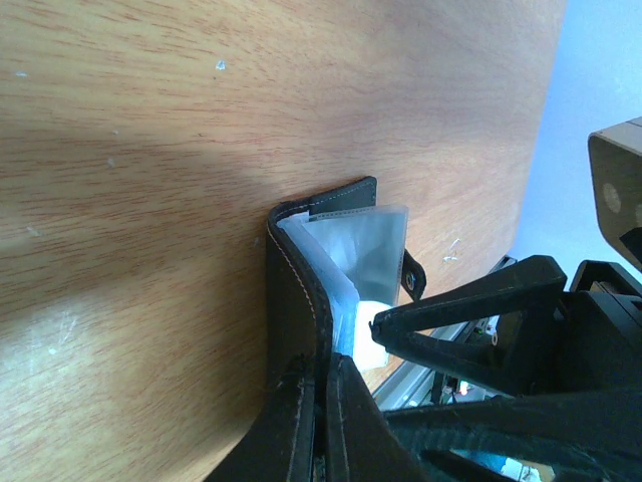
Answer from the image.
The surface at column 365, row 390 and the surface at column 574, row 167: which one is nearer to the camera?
surface at column 365, row 390
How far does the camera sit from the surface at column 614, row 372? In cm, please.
12.6
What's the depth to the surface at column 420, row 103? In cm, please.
23.7
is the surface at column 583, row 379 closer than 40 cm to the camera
yes
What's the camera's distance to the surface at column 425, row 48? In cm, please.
22.6
